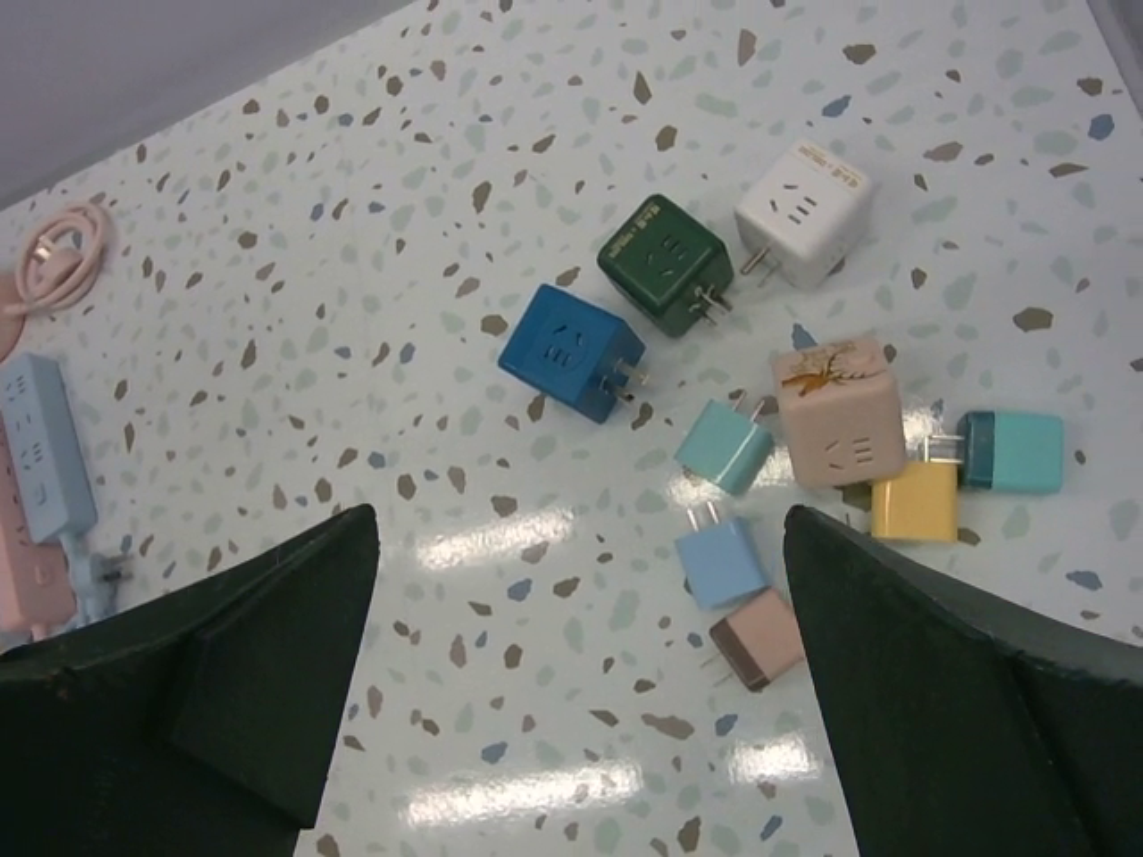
Imagine showing someone this image flipped left-to-right; which object would they see farther left, the blue cube plug at x=568, y=349 or the white adapter? the white adapter
A sideways reach starts at the white adapter and ends at the blue cube plug at x=568, y=349. Which image direction is that, left or right? left
